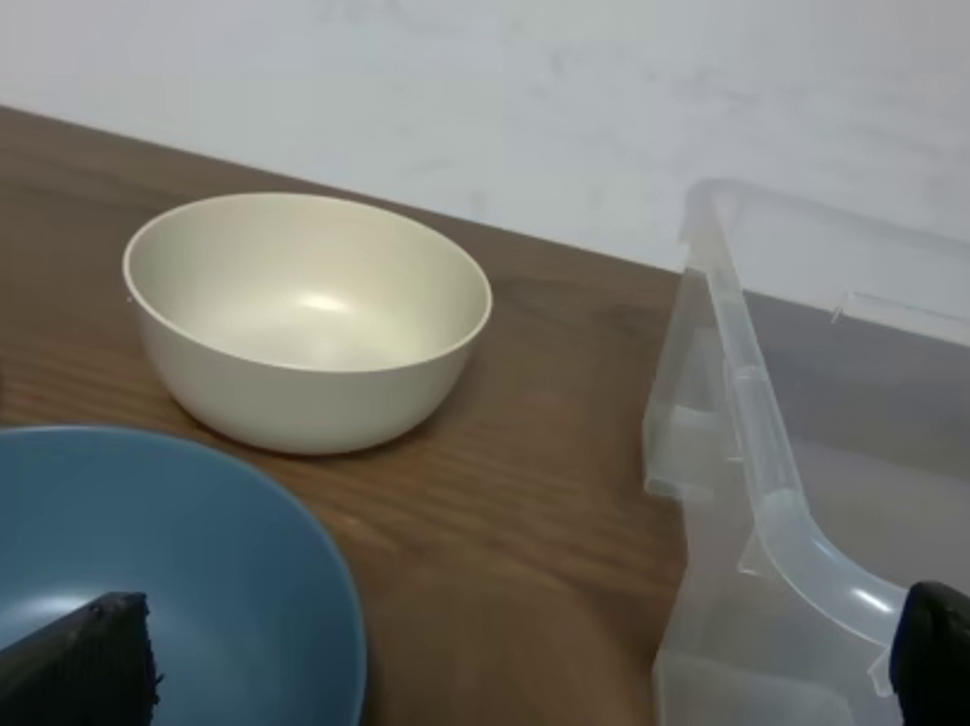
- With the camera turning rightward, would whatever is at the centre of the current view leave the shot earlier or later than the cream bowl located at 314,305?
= later
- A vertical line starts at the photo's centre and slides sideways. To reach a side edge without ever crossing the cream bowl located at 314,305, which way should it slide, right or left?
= right
